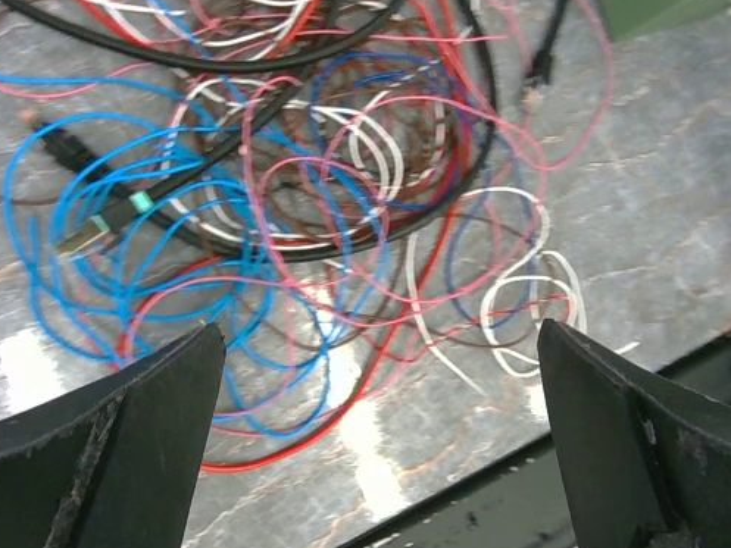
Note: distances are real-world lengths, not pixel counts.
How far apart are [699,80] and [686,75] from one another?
0.013m

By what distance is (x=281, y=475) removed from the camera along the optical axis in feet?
0.942

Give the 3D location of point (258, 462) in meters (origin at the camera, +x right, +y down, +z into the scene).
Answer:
(-0.052, 0.091, 0.280)

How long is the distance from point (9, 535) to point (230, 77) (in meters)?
0.250

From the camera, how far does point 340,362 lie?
0.300 m

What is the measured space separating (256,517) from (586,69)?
0.332 metres

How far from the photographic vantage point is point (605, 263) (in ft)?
1.196

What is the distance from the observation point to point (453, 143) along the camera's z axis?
326 mm

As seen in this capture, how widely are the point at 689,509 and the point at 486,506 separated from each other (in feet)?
0.885

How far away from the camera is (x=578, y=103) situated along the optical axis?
0.365m

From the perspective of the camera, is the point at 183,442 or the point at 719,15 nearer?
the point at 183,442

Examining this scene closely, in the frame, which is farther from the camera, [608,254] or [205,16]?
[608,254]

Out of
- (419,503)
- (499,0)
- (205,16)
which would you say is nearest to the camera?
(205,16)

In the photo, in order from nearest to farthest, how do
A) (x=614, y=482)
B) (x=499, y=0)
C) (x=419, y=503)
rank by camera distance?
(x=614, y=482)
(x=419, y=503)
(x=499, y=0)

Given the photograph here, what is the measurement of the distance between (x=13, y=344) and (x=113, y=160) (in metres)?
0.091

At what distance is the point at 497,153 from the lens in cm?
33.9

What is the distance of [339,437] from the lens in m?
0.298

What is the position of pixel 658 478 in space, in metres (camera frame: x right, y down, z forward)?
(0.044, 0.030, 0.084)

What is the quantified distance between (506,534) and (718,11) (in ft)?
1.260

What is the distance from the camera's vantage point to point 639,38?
1.271 ft

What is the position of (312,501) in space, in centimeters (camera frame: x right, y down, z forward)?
(-2.6, 11.5, 29.2)

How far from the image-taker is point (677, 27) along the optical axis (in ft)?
1.313

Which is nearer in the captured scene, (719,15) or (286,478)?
(286,478)
